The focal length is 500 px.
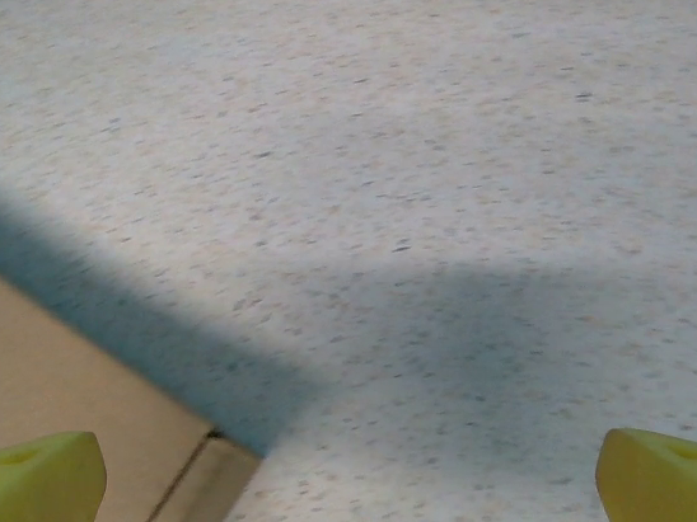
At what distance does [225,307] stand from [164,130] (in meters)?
0.135

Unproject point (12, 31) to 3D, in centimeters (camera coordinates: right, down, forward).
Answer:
(-25.8, -17.6, 37.8)

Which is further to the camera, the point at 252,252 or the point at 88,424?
the point at 252,252

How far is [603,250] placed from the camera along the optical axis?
245mm

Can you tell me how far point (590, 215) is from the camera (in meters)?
0.255

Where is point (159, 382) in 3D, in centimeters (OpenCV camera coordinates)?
(-8.9, 5.8, 23.1)

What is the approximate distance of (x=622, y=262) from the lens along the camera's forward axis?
9.48 inches

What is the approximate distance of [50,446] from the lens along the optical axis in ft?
0.268

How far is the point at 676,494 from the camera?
0.238 feet

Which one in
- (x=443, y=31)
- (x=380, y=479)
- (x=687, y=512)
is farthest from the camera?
(x=443, y=31)

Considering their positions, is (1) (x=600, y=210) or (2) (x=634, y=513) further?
(1) (x=600, y=210)

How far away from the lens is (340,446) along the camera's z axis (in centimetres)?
21.0

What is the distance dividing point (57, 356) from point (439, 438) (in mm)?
158

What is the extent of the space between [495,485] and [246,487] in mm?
102

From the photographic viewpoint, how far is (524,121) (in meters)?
0.289

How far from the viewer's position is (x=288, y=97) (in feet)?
1.035

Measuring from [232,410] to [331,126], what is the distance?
173 millimetres

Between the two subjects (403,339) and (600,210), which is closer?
(403,339)

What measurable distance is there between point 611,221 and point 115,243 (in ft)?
0.861

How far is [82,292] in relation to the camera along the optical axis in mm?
259

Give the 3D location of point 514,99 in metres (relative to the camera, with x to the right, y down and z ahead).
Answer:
(0.098, -0.096, 0.298)

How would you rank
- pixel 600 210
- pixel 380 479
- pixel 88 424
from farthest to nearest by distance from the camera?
1. pixel 600 210
2. pixel 380 479
3. pixel 88 424

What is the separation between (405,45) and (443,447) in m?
0.252
